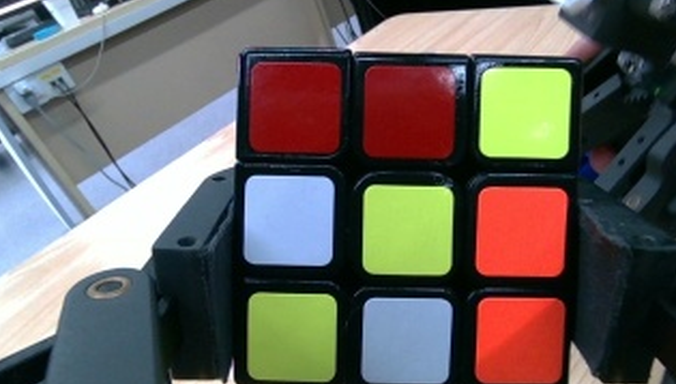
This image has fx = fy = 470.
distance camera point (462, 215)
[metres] About 0.08 metres from the camera.
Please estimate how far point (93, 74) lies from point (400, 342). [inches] My estimate is 63 inches.
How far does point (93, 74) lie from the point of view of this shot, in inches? About 56 inches from the camera.
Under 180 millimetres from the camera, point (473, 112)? Yep.
